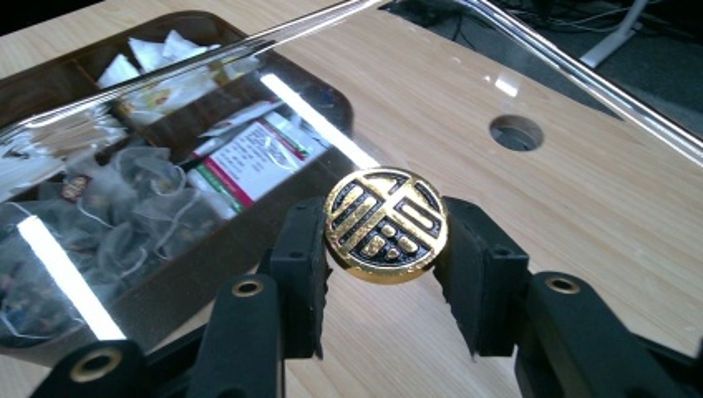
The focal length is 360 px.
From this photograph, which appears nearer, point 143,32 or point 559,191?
point 559,191

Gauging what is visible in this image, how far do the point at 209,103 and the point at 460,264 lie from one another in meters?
0.277

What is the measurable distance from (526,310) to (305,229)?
4.9 centimetres

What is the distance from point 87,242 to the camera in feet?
0.691

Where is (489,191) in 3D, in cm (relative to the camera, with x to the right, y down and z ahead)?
(11.6, -0.7, 29.9)

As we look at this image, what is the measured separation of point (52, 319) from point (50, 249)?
1.87 inches

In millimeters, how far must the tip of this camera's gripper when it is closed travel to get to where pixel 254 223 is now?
136

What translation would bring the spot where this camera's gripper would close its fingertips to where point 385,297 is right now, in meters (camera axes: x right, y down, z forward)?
(0.015, 0.059, 0.135)

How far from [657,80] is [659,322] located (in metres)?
1.618

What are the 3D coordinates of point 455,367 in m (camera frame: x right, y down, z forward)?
(0.065, 0.103, 0.221)

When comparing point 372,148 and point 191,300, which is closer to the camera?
point 191,300

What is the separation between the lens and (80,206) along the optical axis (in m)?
0.221

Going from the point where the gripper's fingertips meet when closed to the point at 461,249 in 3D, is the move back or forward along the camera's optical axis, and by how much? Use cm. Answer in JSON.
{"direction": "back", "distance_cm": 2.9}

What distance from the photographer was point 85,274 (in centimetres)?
20.4

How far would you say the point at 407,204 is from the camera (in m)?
0.096

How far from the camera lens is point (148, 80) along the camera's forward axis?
312 mm

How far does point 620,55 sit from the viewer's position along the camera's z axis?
1.488 meters

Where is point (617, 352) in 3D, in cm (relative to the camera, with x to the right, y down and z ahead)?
(3.8, 2.2, 5.1)

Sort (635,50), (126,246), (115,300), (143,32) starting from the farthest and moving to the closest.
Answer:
(635,50)
(143,32)
(126,246)
(115,300)

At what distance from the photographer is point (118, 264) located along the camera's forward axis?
0.208m

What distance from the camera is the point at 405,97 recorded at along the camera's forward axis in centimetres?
37.1

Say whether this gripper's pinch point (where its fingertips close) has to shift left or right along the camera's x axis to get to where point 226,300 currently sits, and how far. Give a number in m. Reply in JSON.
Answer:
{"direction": "left", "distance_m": 0.031}

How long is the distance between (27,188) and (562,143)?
423 mm

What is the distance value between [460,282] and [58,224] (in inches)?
9.80

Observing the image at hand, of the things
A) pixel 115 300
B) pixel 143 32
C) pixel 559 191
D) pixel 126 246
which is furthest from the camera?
pixel 143 32

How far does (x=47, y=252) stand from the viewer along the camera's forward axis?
0.687 feet

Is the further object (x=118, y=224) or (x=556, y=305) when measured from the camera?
(x=118, y=224)
